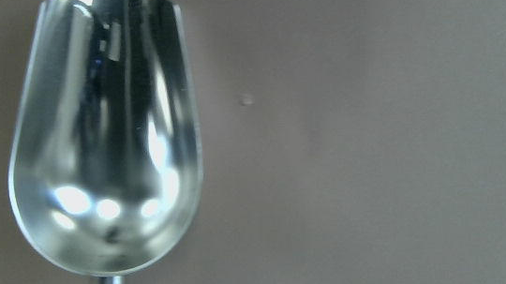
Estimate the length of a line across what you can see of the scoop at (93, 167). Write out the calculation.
Physical span ≈ 11.2 cm
Endpoints: (12, 156), (201, 183)
Span in pixels = √((201 − 12)² + (183 − 156)²) = 191 px
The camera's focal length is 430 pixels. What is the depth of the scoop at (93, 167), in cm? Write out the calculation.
Depth = focal length × physical span ÷ span in pixels = 430 × 11.2 ÷ 191 = 25.2 cm
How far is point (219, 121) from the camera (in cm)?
25.5
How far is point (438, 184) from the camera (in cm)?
25.5
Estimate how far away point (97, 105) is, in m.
0.25
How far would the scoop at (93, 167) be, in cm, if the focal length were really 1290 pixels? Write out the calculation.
Depth = focal length × physical span ÷ span in pixels = 1290 × 11.2 ÷ 191 = 75.6 cm
